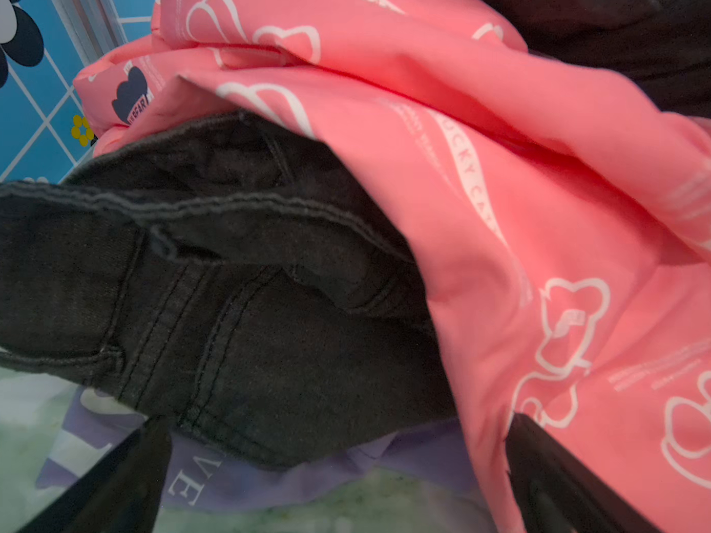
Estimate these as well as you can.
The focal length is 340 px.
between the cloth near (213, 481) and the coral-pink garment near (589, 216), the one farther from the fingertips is the coral-pink garment.
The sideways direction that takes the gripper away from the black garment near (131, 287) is right.
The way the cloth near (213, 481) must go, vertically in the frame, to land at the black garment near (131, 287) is up.
